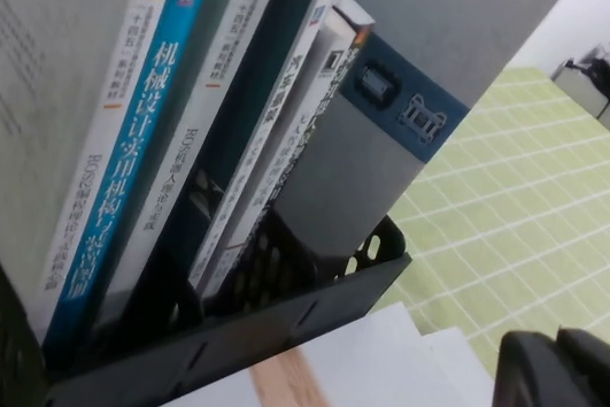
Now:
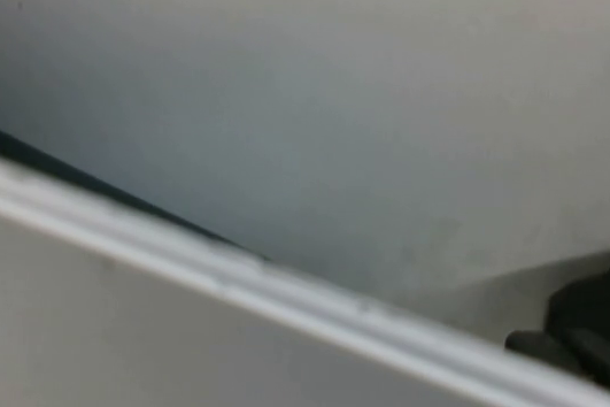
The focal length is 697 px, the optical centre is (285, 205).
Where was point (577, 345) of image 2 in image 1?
on the gripper
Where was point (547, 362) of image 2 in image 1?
on the gripper
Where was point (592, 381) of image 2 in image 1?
on the gripper
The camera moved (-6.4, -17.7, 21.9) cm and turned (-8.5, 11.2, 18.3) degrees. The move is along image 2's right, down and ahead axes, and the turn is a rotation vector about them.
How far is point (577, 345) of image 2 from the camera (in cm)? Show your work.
In image 1: it moves with the camera, so can't triangulate
Depth by eye ~ 10.7 cm
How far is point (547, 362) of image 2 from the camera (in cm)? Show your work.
In image 1: it moves with the camera, so can't triangulate
Depth by eye ~ 10.0 cm
